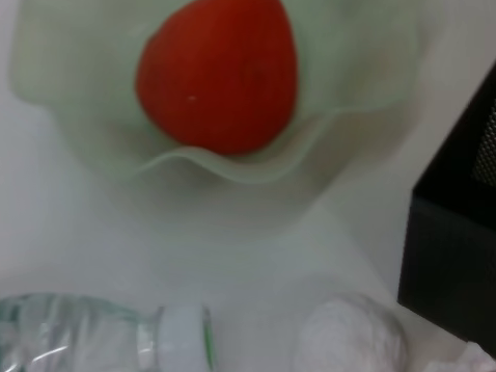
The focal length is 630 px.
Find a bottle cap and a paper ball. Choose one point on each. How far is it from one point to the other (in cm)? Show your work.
Bottle cap: pixel (185, 344), depth ≈ 24.9 cm
Paper ball: pixel (350, 344), depth ≈ 27.3 cm
Gap across the image ≈ 6.9 cm
Depth gap = 27.3 - 24.9 = 2.4 cm
Total distance = √(gap across the image² + depth gap²) = √(6.9² + 2.4²) = 7.3 cm
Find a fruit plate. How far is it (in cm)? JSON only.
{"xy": [60, 6], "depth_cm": 36.0}
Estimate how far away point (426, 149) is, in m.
0.318
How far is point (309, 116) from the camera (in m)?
0.330
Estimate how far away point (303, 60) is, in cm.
35.5
